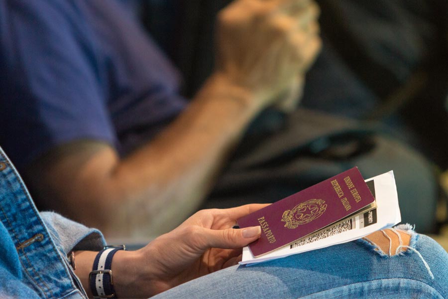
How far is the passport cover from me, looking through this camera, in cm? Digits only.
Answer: 71.6
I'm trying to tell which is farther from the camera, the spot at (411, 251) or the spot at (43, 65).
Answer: spot at (43, 65)
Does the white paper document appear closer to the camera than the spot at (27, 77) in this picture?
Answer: yep
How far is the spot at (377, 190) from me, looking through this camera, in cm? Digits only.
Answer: 70.9
